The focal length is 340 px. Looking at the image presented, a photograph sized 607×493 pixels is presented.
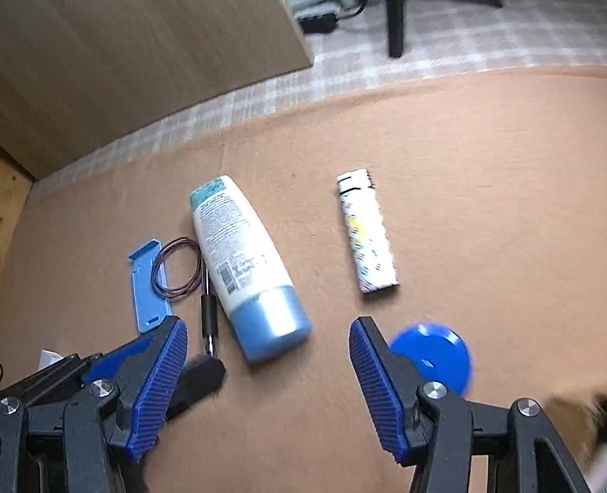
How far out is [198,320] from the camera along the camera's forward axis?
0.235m

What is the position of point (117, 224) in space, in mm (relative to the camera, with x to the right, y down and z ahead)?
(-194, -22, 316)

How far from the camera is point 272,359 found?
0.204 m

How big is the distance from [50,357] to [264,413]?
0.243 meters

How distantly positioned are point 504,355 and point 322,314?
11.2 cm

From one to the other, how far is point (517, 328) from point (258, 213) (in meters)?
0.191

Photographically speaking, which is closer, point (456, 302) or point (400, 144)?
point (456, 302)

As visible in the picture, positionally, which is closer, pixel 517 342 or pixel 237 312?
pixel 517 342

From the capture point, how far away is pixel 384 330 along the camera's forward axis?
0.607 ft

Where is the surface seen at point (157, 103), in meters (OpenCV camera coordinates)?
(-0.165, -0.165, 0.338)

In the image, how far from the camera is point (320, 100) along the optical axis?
0.867ft

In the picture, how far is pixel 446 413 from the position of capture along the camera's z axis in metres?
0.069

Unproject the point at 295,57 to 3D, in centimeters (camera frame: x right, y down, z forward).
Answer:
(-0.4, -17.7, 28.2)

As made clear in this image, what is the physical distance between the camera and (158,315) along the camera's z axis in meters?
0.246

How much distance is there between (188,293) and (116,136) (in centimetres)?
28.0

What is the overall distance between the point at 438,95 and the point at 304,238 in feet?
0.490

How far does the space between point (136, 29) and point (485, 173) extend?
332 mm

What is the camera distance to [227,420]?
0.652 feet

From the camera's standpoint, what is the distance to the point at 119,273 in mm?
288

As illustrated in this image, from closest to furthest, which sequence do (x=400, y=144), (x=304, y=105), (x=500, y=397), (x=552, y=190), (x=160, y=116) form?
(x=500, y=397)
(x=552, y=190)
(x=400, y=144)
(x=304, y=105)
(x=160, y=116)

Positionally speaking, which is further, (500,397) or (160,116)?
(160,116)

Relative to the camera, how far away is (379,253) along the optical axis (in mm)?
192

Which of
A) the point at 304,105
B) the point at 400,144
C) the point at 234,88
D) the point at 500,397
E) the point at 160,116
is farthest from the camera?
the point at 160,116
